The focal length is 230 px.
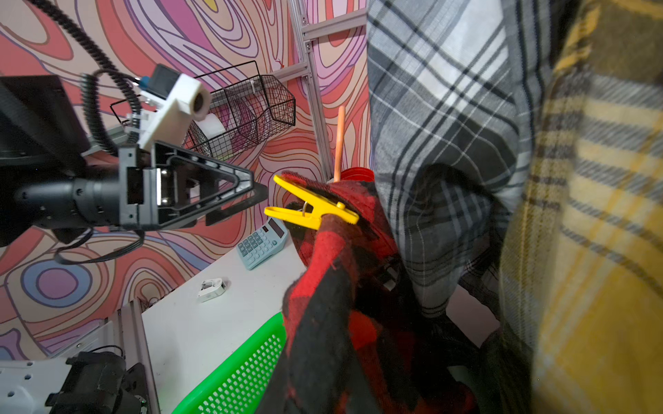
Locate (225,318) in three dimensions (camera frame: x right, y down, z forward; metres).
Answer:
(-0.213, 0.234, 0.520)

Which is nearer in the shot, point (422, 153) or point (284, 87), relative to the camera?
point (422, 153)

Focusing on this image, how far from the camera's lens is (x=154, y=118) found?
0.720ft

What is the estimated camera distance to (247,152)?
727mm

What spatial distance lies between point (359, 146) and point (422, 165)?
72.2cm

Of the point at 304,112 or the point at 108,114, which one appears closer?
the point at 108,114

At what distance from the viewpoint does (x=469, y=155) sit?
4.16 inches

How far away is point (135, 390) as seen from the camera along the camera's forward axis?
0.429 meters

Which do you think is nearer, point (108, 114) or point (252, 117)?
point (108, 114)

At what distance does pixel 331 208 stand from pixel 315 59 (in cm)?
74.9

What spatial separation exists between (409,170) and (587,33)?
0.218 feet

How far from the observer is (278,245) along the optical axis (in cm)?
64.0

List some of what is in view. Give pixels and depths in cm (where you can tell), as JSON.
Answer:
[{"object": "calculator", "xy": [261, 242], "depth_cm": 66.7}, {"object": "yellow clothespin", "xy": [311, 209]}, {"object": "loose white clothespin", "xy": [211, 288], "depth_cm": 56.6}]

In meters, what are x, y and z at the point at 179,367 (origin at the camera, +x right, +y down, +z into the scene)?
(-0.277, 0.295, 0.456)

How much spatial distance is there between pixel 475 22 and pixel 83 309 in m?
0.846

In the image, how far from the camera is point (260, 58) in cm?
67.4

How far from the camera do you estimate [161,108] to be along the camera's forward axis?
22.6 centimetres

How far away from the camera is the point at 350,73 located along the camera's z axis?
69.3 cm
